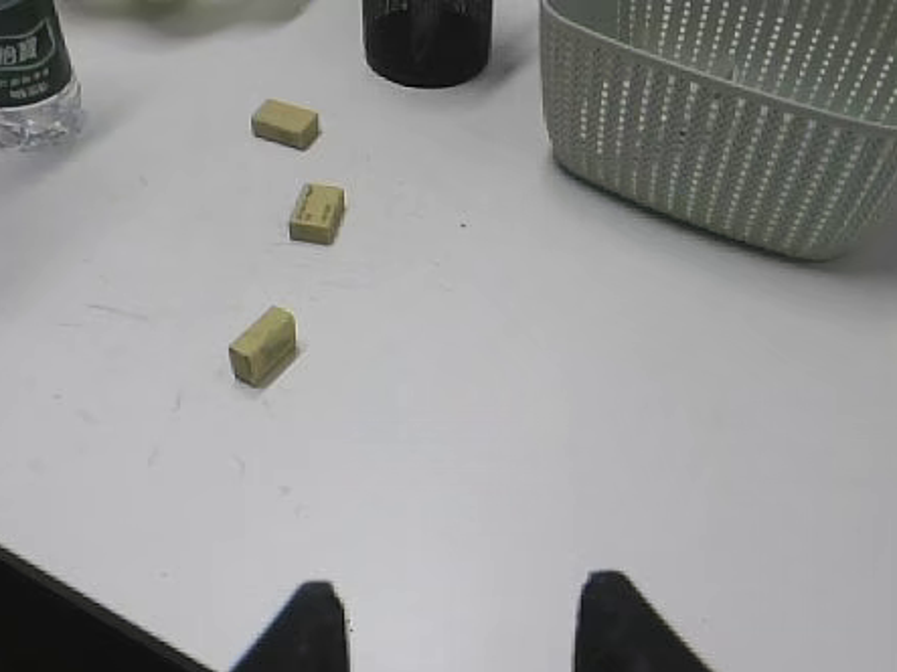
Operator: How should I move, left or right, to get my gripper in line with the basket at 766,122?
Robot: right
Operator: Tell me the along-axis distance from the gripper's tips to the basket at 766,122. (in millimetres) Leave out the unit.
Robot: 366
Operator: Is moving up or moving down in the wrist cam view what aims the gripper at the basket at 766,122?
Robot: up
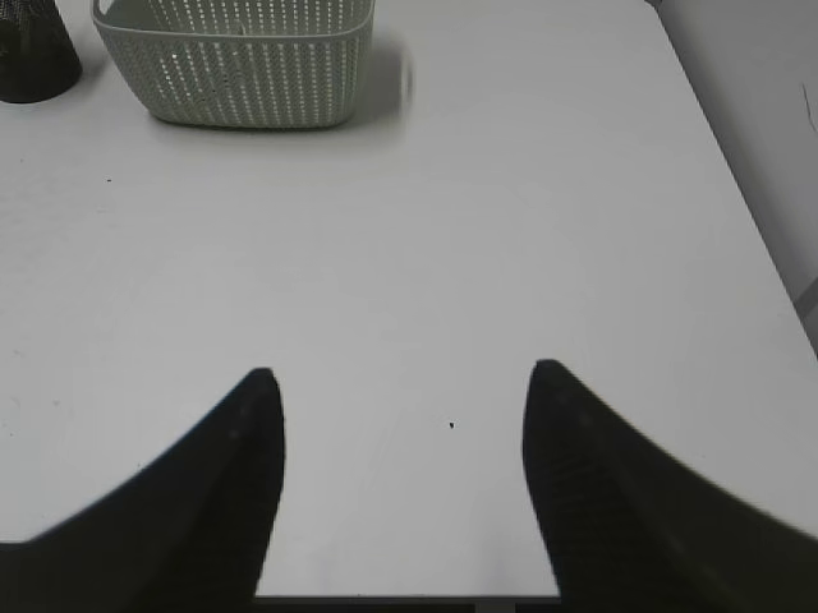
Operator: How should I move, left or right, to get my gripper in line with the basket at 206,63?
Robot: left
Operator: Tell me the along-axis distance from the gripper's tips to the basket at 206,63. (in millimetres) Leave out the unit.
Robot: 387
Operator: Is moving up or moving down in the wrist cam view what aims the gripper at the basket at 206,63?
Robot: up
